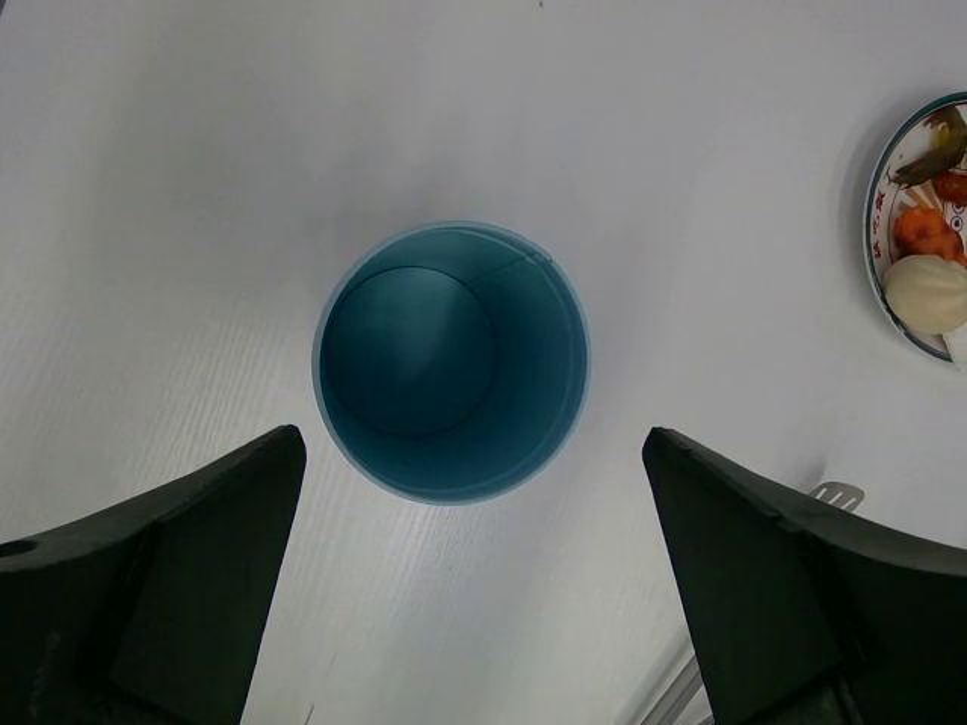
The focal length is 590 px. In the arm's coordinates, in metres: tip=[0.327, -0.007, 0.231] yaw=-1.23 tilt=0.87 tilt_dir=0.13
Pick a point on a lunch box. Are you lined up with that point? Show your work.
Lunch box: pixel (452, 378)
Going straight down, the gripper lands at: (397, 389)
Gap right in the image: about 0.034 m
Gap up in the image: about 0.007 m
Image right, in the arm's axes = (cos(yaw), sin(yaw)) = (cos(-1.23), sin(-1.23)) = (0.334, -0.942)
Image up, in the arm's axes = (-sin(yaw), cos(yaw)) = (0.942, 0.334)
Move = gap right * image right + gap up * image up = 0.034 * (0.334, -0.942) + 0.007 * (0.942, 0.334) = (0.018, -0.030) m
Goal = tip + move = (0.327, -0.007) + (0.018, -0.030) = (0.345, -0.037) m
Distance to move = sqrt(0.018^2 + (-0.030)^2) = 0.035 m
Lined up (within 0.02 m)? 0.035 >= 0.02, so no
